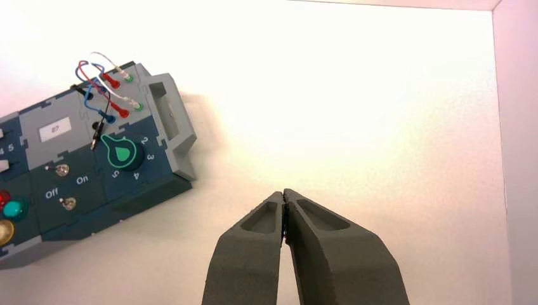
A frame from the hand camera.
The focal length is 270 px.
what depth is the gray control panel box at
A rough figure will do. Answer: Approximately 0.38 meters.
